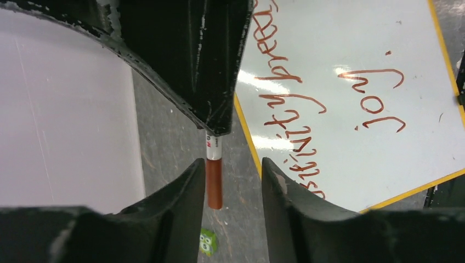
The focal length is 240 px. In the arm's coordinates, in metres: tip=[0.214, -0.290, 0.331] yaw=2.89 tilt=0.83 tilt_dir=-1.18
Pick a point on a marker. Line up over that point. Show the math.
Marker: at (214, 141)
Spot straight below the gripper: (310, 119)
Error right in the picture: about -0.014 m
Error up in the picture: about 0.012 m (measured parallel to the ground, though from here the point appears below the landing spot)
Picture right, in the arm's axes = (cos(yaw), sin(yaw)) = (cos(2.89), sin(2.89)) = (-0.969, 0.249)
Picture up, in the arm's axes = (-sin(yaw), cos(yaw)) = (-0.249, -0.969)
Move = error right * picture right + error up * picture up = -0.014 * (-0.969, 0.249) + 0.012 * (-0.249, -0.969) = (0.011, -0.015) m
New position = tip + move = (0.214, -0.290) + (0.011, -0.015) = (0.225, -0.305) m
Length of the move = sqrt(0.011^2 + (-0.015)^2) = 0.019 m
Lined up to begin with (within 0.02 m)? 0.019 < 0.02, so yes
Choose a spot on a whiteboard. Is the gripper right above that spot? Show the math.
Whiteboard: at (346, 89)
Spot straight below the gripper: (310, 119)
Error right in the picture: about 0.031 m
Error up in the picture: about 0.035 m
Picture right, in the arm's axes = (cos(yaw), sin(yaw)) = (cos(2.89), sin(2.89)) = (-0.969, 0.249)
Picture up, in the arm's axes = (-sin(yaw), cos(yaw)) = (-0.249, -0.969)
Move = error right * picture right + error up * picture up = 0.031 * (-0.969, 0.249) + 0.035 * (-0.249, -0.969) = (-0.039, -0.026) m
New position = tip + move = (0.214, -0.290) + (-0.039, -0.026) = (0.175, -0.316) m
Length of the move = sqrt((-0.039)^2 + (-0.026)^2) = 0.047 m
Lined up (within 0.02 m)? 0.047 >= 0.02, so no
